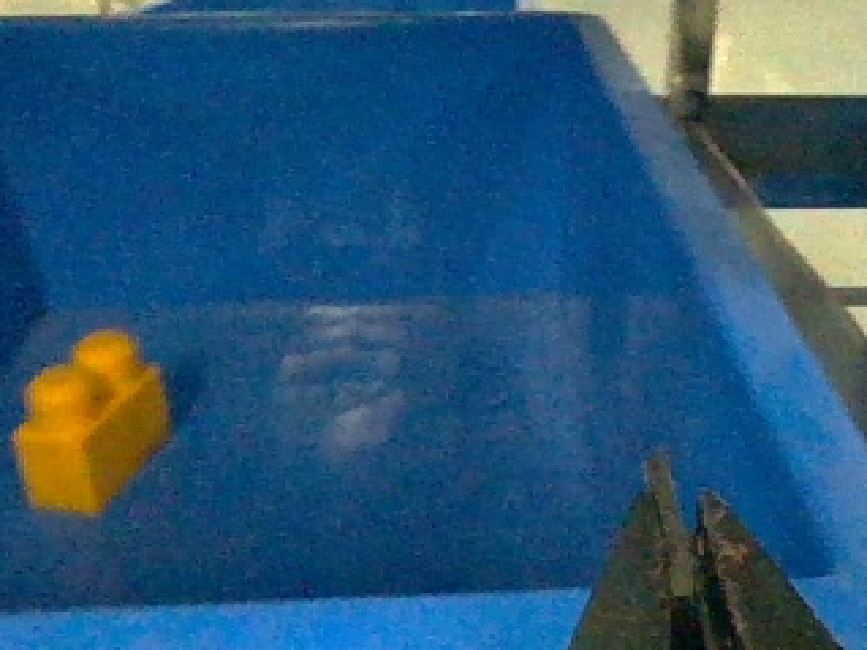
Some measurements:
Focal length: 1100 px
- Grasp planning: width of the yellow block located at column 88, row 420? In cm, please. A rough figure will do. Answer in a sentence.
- My estimate is 7 centimeters.
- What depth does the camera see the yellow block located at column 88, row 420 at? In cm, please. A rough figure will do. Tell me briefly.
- Depth: 46 centimeters.
